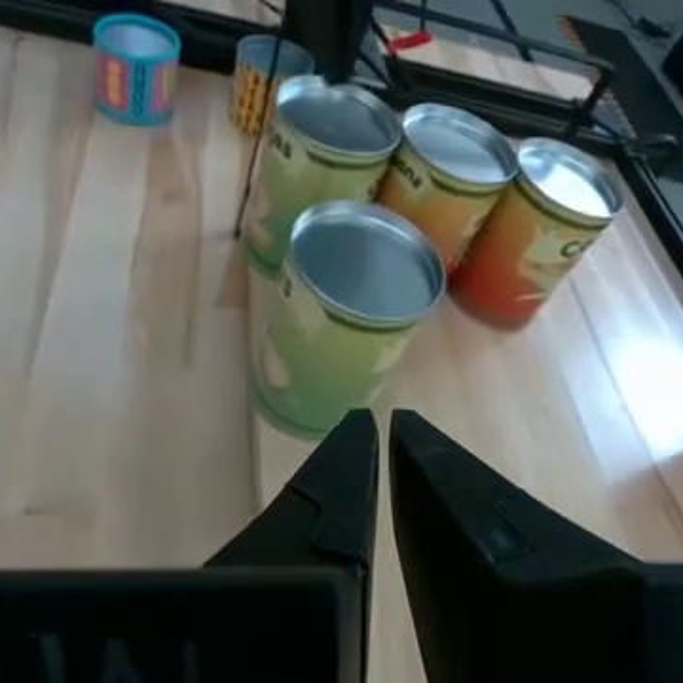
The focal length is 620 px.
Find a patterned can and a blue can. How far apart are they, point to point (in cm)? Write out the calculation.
Patterned can: at (560, 202), depth ≈ 32.8 cm
Blue can: at (135, 38), depth ≈ 46.5 cm
Offset across the image ≈ 31.2 cm
Depth offset = 46.5 − 32.8 = 13.7 cm
Straight-line distance = √(offset across the image² + depth offset²) = √(31.2² + 13.7²) = 34.1 cm
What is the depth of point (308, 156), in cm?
29.9
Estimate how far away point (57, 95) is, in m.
0.482
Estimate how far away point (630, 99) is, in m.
2.915
